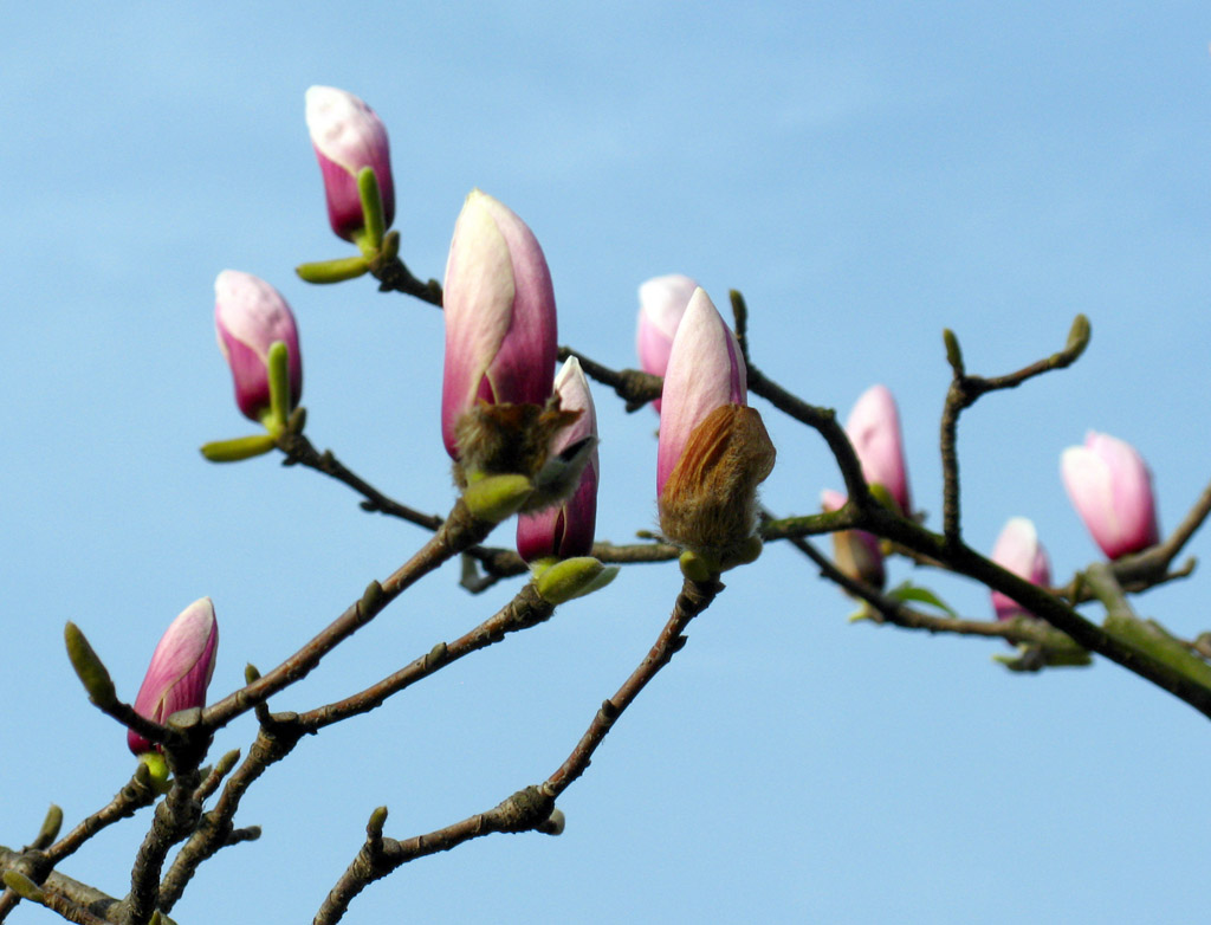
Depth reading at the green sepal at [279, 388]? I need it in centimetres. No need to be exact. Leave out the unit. 60
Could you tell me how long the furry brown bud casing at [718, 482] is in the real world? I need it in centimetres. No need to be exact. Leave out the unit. 4
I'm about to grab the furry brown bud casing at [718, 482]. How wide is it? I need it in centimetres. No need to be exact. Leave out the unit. 2
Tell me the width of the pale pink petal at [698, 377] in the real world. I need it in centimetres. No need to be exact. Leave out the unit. 2
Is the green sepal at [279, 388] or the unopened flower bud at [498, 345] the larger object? unopened flower bud
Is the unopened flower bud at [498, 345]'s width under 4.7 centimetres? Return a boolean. True
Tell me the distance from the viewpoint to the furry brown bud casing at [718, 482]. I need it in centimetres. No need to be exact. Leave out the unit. 47
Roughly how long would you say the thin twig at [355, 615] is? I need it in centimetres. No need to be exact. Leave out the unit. 8
